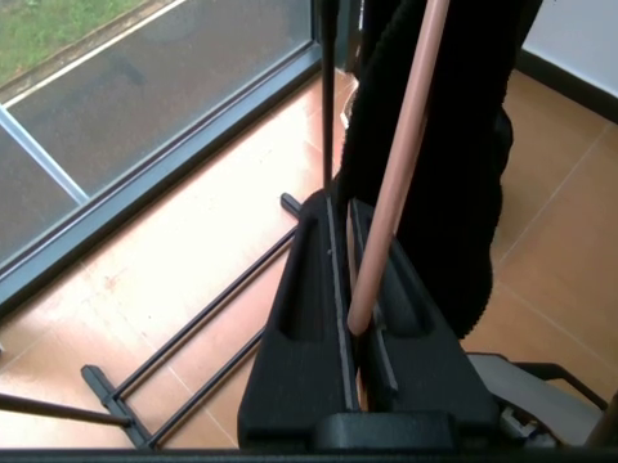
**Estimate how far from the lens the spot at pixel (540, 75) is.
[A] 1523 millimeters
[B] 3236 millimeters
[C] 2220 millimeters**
[A] 1523 millimeters

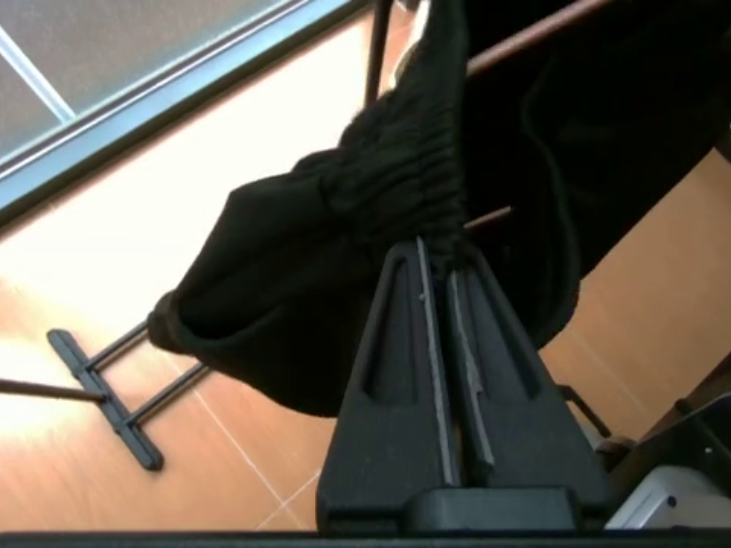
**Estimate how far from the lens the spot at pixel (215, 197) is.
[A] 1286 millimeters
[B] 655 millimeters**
[A] 1286 millimeters

